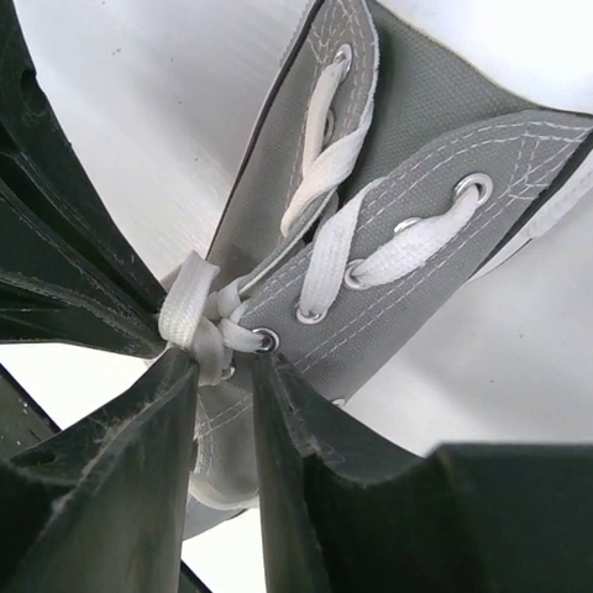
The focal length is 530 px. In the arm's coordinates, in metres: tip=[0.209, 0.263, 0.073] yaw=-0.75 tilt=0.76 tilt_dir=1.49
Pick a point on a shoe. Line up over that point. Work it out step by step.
Shoe: at (456, 110)
Where the gripper would land: (223, 359)
Offset right in the image ≈ 0.050 m
Offset up in the image ≈ 0.067 m
Image right, in the arm's axes = (cos(yaw), sin(yaw)) = (cos(-0.75), sin(-0.75)) = (0.732, -0.682)
Image up, in the arm's axes = (-sin(yaw), cos(yaw)) = (0.682, 0.732)
Move = offset right × image right + offset up × image up = 0.050 × (0.732, -0.682) + 0.067 × (0.682, 0.732) = (0.082, 0.015) m
Goal = tip + move = (0.209, 0.263) + (0.082, 0.015) = (0.291, 0.278) m
Length of the move = √(0.082² + 0.015²) = 0.083 m
Already lined up (within 0.02 m)? 0.083 ≥ 0.02, so no
